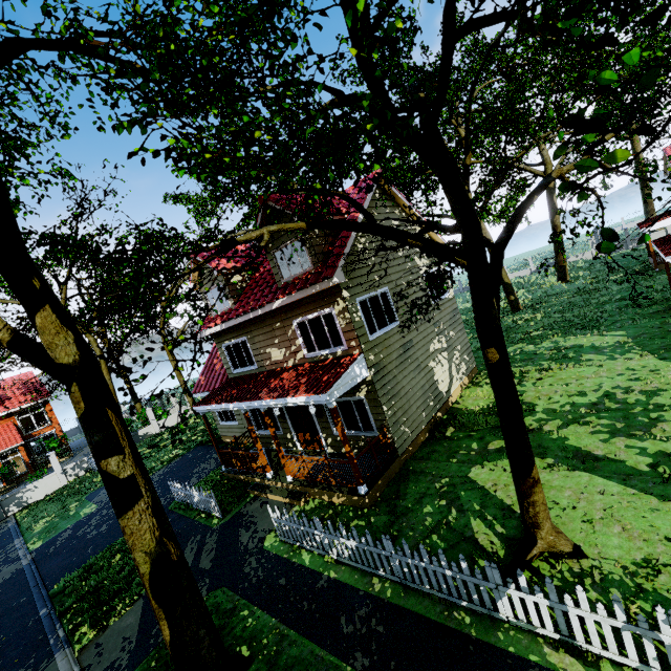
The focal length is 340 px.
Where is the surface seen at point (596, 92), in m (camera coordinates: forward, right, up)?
(2.84, 2.21, 2.06)

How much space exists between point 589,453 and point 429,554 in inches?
189

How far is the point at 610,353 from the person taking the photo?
13.3m

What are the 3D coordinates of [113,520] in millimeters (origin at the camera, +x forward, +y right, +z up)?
(14602, -9651, -8054)

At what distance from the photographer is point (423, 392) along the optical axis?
12312 millimetres

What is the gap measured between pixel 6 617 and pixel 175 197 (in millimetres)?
44645

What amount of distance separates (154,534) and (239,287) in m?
9.64

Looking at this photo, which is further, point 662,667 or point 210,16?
point 210,16

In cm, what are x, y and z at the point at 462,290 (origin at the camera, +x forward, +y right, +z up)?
(5019, 1906, 667)

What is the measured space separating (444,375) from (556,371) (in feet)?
14.5

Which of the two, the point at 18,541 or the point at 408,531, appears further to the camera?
the point at 18,541

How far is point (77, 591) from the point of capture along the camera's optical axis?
10.6 metres

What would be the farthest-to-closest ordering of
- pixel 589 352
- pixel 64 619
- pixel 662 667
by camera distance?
1. pixel 589 352
2. pixel 64 619
3. pixel 662 667

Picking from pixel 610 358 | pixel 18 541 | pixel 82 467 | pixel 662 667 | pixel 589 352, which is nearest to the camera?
pixel 662 667

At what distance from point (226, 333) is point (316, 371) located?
5.83m

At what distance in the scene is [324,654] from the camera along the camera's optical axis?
5.91 meters

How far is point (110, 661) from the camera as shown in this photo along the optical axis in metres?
7.51

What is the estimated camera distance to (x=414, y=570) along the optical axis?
250 inches

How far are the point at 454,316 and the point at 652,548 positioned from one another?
36.1ft

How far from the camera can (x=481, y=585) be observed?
17.9 ft

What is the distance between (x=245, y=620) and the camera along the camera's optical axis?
23.6 ft

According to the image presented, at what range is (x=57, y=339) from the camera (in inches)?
232
